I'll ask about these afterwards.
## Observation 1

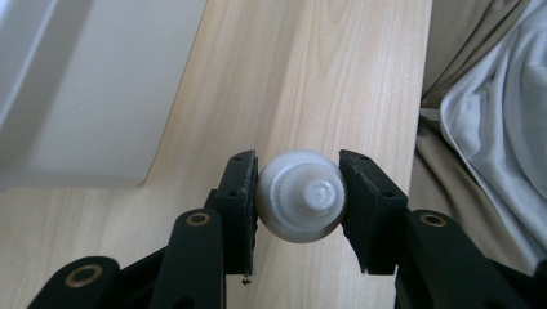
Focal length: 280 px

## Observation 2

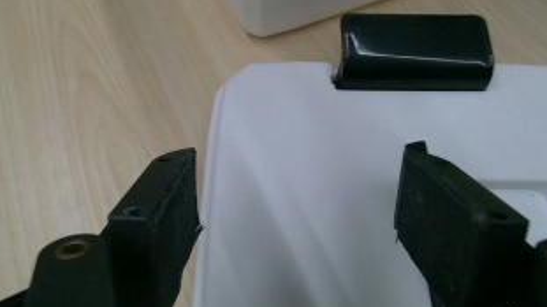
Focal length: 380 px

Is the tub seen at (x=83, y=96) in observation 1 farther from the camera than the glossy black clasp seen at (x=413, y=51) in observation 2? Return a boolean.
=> false
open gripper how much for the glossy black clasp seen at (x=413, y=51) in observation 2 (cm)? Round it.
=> 3 centimetres
